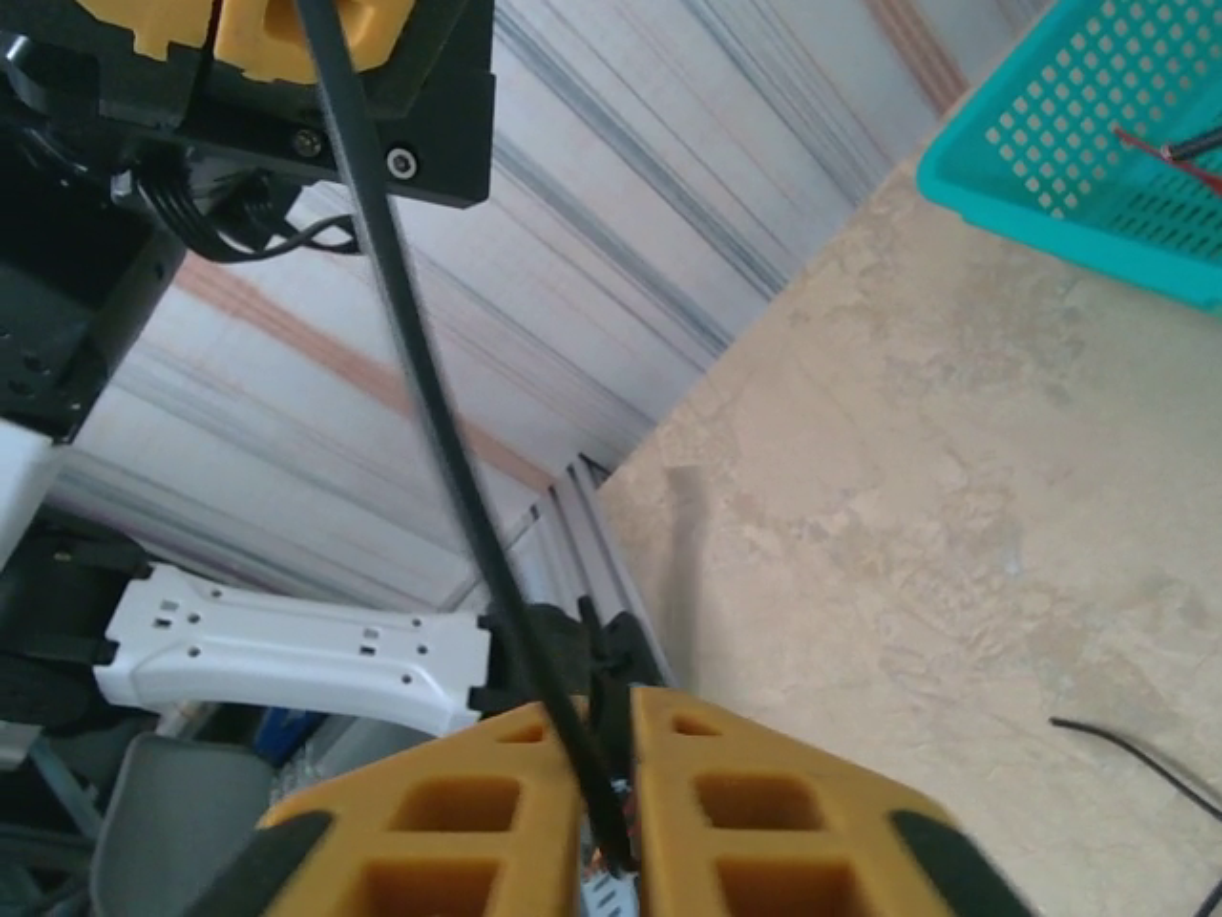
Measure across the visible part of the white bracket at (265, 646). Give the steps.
Actual size ~ 19.3 cm
Edges: (107, 631), (485, 669)
Size in the image = sqrt((485 - 107)**2 + (669 - 631)**2) = 380 px
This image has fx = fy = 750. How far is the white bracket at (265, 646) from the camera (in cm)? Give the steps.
Depth = focal length * actual size / size in the image = 750 * 19.3 / 380 = 38.1 cm
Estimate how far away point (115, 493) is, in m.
0.67
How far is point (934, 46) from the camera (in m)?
0.65
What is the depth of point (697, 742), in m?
0.08
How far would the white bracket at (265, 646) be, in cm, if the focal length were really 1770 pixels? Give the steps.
Depth = focal length * actual size / size in the image = 1770 * 19.3 / 380 = 89.9 cm
